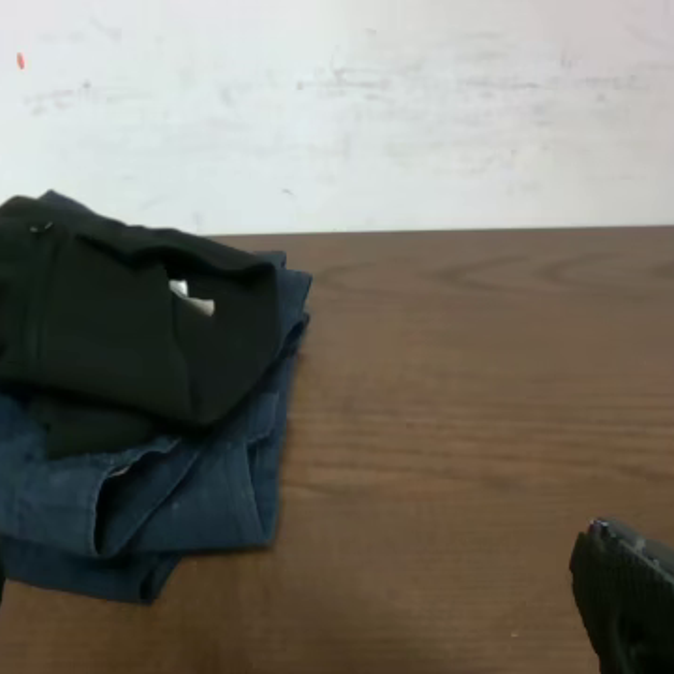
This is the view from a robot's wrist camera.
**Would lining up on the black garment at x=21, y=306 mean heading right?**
no

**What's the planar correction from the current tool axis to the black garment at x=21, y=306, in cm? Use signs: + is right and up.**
-11.7, -3.2

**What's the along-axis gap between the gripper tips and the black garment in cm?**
17.2

